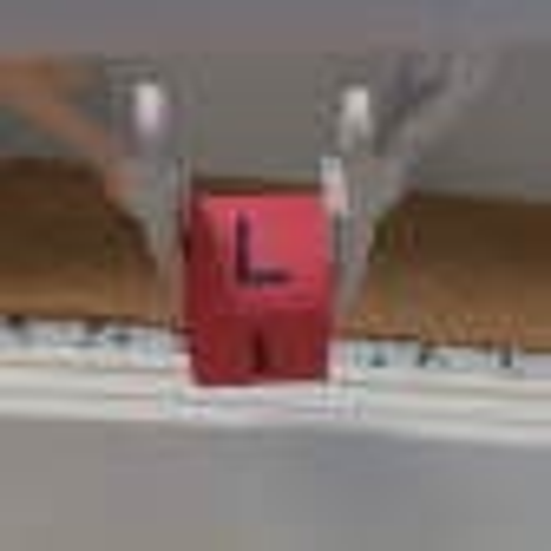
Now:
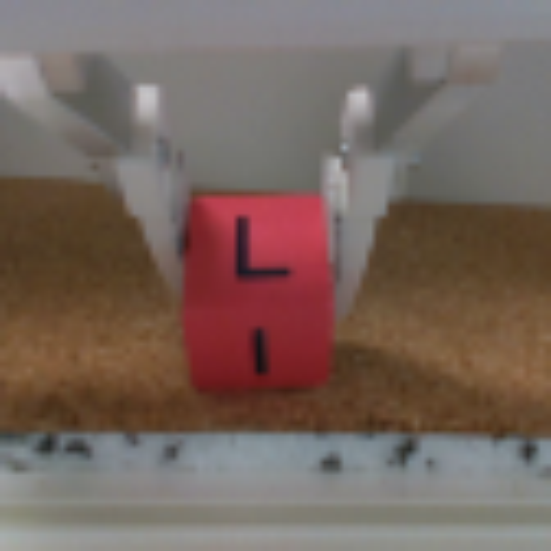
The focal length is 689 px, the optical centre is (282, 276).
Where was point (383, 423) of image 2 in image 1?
[412, 337]
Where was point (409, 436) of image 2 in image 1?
[428, 344]
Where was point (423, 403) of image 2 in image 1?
[438, 328]
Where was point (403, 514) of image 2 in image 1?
[421, 386]
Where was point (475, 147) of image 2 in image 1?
[497, 153]
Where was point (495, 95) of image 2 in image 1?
[514, 111]
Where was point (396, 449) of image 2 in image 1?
[419, 352]
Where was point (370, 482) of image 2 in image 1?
[402, 370]
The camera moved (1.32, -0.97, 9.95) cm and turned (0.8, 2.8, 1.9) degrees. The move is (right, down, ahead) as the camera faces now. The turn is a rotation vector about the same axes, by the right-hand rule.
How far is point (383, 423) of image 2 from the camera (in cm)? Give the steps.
In image 1: (412, 337)
Lens distortion: small
Corrected for the turn = (412, 337) rotated by (-0.8, -2.8, -1.9) degrees = (380, 342)
Parallax in y = 342 - 423 = -81 px
Pixels from centre = 342 - 276 = 66 px
Depth = (focal length · move down - pixels from centre · move ahead) / parallax = (689 · (-0.97) - 66 · 9.95) / (-81) = (-668.33 - 656.7) / (-81) = -1325.03 / (-81) = 16.4 cm
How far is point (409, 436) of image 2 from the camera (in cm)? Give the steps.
In image 1: (428, 344)
Lens distortion: small
Corrected for the turn = (428, 344) rotated by (-0.8, -2.8, -1.9) degrees = (396, 349)
Parallax in y = 349 - 436 = -87 px
Pixels from centre = 349 - 276 = 73 px
Depth = (focal length · move down - pixels from centre · move ahead) / parallax = (689 · (-0.97) - 73 · 9.95) / (-87) = (-668.33 - 726.35) / (-87) = -1394.68 / (-87) = 16.0 cm
